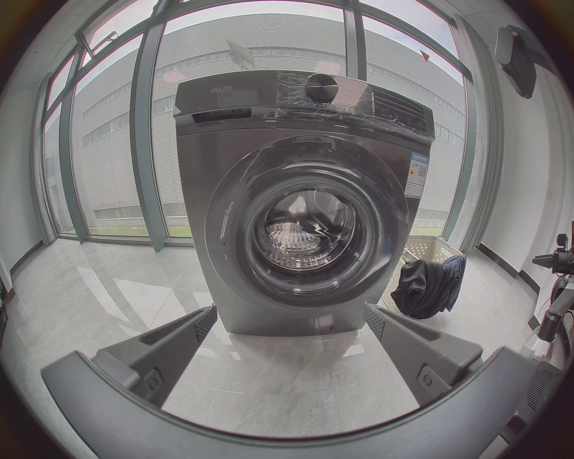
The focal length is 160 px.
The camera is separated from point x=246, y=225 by 337 millimeters.
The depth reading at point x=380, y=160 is 248 millimeters.
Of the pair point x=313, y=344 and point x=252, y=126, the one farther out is point x=313, y=344.
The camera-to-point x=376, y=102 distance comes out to 226 millimeters.
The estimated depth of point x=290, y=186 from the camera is 302 millimeters.
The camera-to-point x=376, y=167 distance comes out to 258 millimeters.
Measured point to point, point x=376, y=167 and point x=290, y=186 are 172 millimeters apart.
